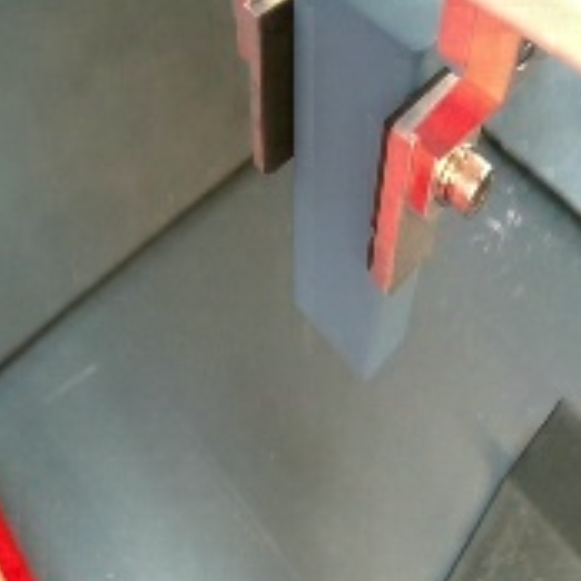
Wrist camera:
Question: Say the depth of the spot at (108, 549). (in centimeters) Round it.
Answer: around 24 centimeters

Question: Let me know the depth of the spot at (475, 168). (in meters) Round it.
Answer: around 0.11 meters

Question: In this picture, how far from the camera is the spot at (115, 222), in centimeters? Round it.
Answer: around 29 centimeters

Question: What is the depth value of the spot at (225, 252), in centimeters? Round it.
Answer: around 31 centimeters

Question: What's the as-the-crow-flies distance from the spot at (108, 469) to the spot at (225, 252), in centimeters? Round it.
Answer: around 11 centimeters

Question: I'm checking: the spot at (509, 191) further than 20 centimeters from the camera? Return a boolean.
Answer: true

